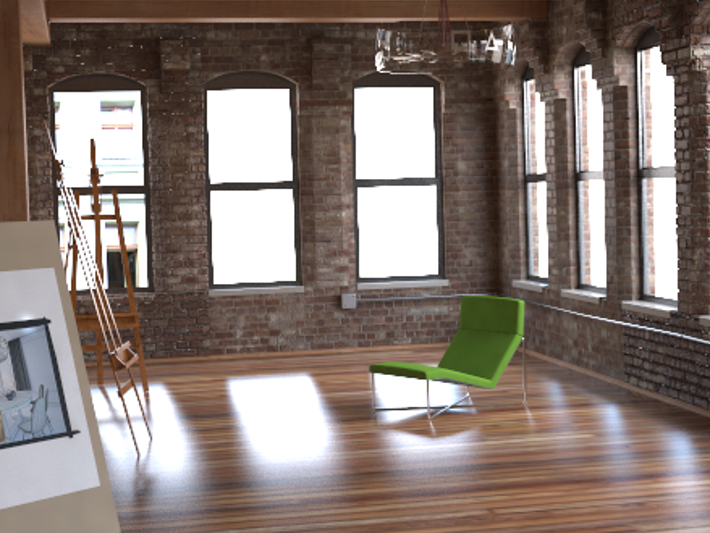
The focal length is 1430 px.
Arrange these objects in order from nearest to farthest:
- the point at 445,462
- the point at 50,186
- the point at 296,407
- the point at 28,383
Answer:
the point at 28,383 → the point at 445,462 → the point at 296,407 → the point at 50,186

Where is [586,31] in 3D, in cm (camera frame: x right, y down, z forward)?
(186, -189, 1140)

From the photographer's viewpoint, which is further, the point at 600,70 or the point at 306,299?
the point at 306,299

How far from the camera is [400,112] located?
14649 millimetres

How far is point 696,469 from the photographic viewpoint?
316 inches

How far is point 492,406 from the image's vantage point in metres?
10.6

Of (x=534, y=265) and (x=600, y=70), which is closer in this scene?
(x=600, y=70)

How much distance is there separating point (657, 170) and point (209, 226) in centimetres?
508

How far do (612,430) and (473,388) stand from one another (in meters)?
2.31

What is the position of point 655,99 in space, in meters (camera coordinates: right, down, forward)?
(2.33, -1.29, 10.98)

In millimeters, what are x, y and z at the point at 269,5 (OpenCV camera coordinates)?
(-729, -2233, 12261)

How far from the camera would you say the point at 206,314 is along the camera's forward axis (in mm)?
14190

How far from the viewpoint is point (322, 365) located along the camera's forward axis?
44.0ft

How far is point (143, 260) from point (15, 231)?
10.0 meters

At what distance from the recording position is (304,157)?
47.1 feet

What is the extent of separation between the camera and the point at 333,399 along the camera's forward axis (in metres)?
11.2

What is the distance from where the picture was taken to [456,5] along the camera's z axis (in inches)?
495

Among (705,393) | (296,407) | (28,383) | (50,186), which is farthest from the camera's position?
(50,186)

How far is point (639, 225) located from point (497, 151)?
3492 millimetres

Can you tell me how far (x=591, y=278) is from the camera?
41.0ft

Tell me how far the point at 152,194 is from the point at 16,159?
5022mm

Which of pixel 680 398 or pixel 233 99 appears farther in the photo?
pixel 233 99

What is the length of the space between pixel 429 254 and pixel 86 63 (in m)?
3.91
